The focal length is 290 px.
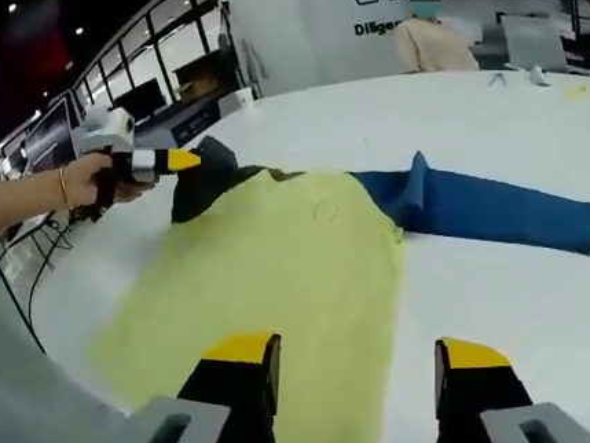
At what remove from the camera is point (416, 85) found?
0.735m

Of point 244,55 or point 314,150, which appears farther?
point 244,55

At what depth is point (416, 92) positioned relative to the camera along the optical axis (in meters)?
0.675

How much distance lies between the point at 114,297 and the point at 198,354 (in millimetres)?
221

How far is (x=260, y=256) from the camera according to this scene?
338 millimetres

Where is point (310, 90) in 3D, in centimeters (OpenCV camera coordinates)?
(4.5, -50.7, 104.6)

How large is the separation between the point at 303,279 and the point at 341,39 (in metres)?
2.692

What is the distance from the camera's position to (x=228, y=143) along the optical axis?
776 millimetres

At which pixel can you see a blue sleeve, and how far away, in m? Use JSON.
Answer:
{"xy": [498, 213], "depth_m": 0.254}

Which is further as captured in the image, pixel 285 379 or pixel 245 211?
pixel 245 211

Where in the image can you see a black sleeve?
[208,183]

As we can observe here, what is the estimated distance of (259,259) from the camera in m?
0.334

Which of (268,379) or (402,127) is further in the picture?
(402,127)

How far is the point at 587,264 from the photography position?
162mm

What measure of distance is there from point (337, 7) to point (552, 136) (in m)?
2.555

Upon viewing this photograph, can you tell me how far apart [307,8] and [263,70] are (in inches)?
29.24

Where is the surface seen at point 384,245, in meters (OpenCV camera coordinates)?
(0.088, 0.025, 0.279)

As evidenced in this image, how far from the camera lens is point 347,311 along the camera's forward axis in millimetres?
241

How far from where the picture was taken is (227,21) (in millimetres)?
2227
